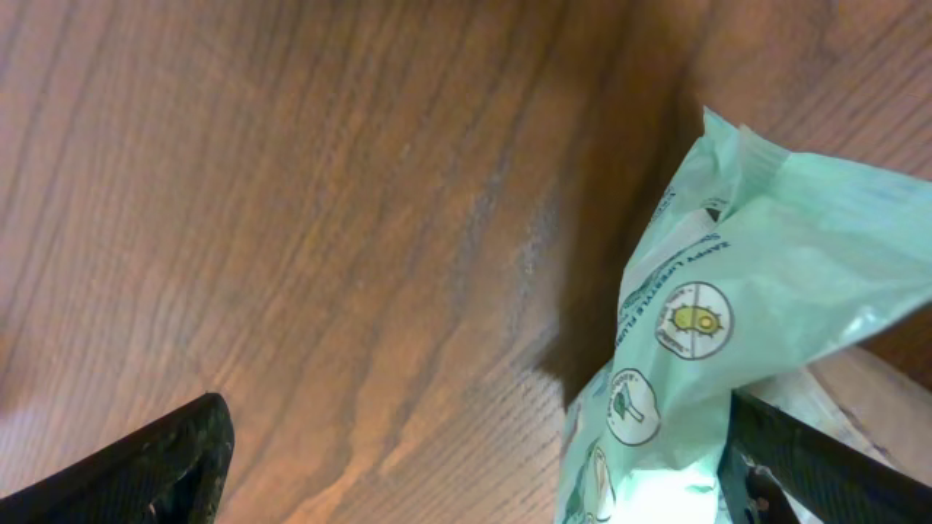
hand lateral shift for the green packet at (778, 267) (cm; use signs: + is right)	5.8
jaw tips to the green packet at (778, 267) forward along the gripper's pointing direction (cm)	0.7
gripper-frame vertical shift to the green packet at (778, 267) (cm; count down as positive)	-3.4
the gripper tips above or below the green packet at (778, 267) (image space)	below
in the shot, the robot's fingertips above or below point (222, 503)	above
